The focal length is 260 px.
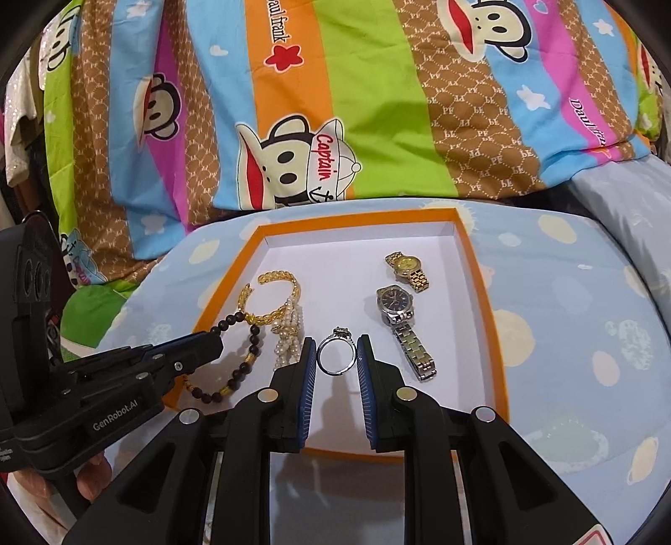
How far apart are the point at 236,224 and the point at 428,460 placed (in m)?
0.386

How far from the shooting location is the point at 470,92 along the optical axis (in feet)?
0.926

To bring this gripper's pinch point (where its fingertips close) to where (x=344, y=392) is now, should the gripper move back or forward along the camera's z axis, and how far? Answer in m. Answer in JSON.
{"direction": "forward", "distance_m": 0.024}

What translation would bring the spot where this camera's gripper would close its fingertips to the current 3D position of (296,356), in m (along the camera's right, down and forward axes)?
(-0.029, 0.015, 0.044)

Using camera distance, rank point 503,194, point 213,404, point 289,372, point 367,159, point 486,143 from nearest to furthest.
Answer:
point 289,372 < point 213,404 < point 486,143 < point 503,194 < point 367,159

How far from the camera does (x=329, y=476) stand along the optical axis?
11.5 centimetres

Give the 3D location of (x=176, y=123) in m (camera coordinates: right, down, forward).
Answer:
(-0.385, -0.381, 0.451)

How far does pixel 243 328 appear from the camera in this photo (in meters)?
0.211

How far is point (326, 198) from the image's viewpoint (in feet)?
1.239

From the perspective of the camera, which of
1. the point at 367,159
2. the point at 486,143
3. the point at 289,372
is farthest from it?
the point at 367,159

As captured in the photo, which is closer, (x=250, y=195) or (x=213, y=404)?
(x=213, y=404)

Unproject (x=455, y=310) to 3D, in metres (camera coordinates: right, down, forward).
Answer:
(0.087, 0.021, 0.177)

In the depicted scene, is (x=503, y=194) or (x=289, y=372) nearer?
(x=289, y=372)

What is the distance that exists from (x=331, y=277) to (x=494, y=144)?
294mm

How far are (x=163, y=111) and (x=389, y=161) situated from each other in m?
0.550

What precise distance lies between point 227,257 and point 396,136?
11.98 inches

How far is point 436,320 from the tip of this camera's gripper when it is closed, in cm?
8.5

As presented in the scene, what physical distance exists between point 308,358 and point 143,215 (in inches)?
23.28

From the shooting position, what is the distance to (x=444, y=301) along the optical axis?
185mm

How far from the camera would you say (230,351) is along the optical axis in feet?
0.640

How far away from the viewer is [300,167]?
0.380 metres

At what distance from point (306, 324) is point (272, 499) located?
132 millimetres

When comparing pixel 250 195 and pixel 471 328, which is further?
pixel 250 195

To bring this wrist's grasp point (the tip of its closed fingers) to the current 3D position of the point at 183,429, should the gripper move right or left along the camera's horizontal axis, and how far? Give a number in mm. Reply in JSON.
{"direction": "left", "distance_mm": 46}

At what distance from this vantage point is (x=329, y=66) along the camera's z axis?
328mm

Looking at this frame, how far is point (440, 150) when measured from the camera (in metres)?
0.324

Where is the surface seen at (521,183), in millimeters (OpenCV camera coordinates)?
(254, -136, 274)
